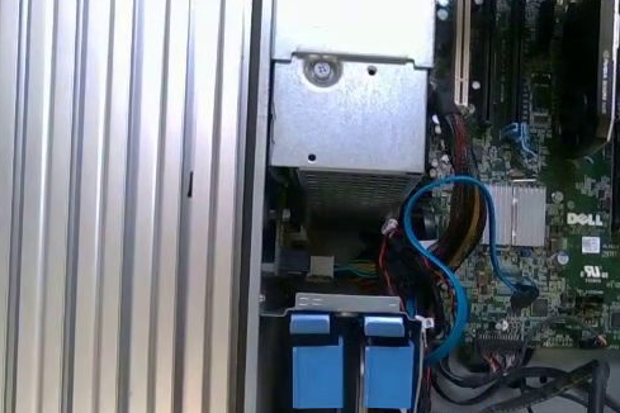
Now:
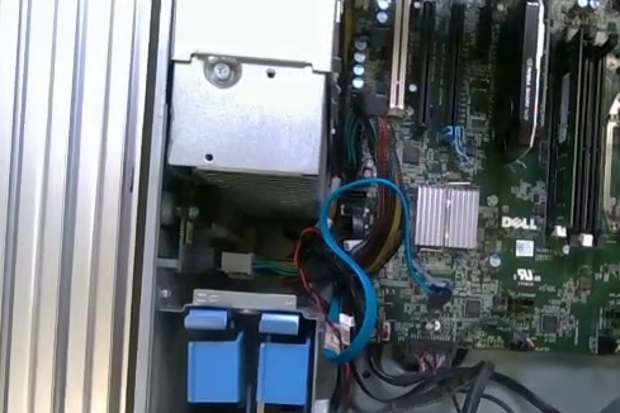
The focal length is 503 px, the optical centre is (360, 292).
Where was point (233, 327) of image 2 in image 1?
[333, 331]
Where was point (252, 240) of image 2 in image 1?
[319, 243]
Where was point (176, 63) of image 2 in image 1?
[277, 63]
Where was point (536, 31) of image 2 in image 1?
[612, 22]
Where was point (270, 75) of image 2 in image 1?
[371, 72]
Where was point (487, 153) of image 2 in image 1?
[551, 150]
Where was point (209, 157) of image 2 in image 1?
[312, 157]
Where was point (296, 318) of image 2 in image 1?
[400, 320]
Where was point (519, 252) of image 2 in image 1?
[585, 249]
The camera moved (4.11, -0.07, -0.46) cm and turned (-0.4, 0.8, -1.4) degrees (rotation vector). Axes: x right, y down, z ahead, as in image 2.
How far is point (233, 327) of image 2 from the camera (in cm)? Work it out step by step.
Same point in image 1: (333, 331)
Lens distortion: small
Without the rotation = (333, 331) rotated by (0.4, -0.8, 1.4) degrees = (325, 327)
Shift in x = 325 - 233 = 92 px
Pixels from centre = 325 - 360 = -35 px
Depth = (focal length * move right - pixels from centre * move ahead) / shift = (503 * 4.11 - (-35) * (-0.46)) / 92 = (2067.33 - 16.1) / 92 = 2051.23 / 92 = 22.3 cm
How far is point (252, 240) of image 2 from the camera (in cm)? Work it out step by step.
Same point in image 1: (319, 243)
Lens distortion: small
Without the rotation = (319, 243) rotated by (0.4, -0.8, 1.4) degrees = (313, 238)
Shift in x = 313 - 252 = 61 px
Pixels from centre = 313 - 360 = -47 px
Depth = (focal length * move right - pixels from centre * move ahead) / shift = (503 * 4.11 - (-47) * (-0.46)) / 61 = (2067.33 - 21.62) / 61 = 2045.71 / 61 = 33.5 cm
